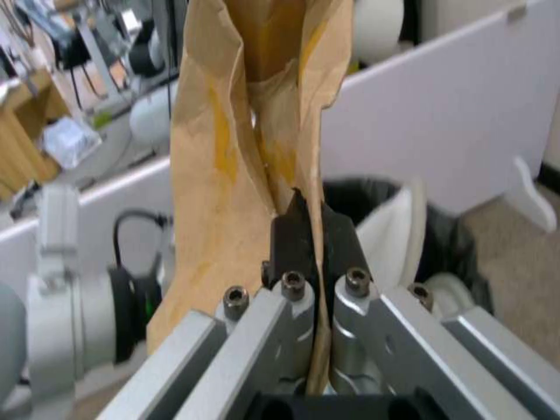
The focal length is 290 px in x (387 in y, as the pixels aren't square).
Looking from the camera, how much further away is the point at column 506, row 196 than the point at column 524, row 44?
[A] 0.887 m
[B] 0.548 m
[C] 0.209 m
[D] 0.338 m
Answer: C
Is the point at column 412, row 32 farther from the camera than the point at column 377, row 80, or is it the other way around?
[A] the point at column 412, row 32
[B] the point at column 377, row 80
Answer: A
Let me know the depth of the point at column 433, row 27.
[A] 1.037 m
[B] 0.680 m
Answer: A
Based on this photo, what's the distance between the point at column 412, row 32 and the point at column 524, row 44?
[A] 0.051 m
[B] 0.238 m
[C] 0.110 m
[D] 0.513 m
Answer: D
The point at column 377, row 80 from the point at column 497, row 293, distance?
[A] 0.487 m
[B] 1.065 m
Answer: A
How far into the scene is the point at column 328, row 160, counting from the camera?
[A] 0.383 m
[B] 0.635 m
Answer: B
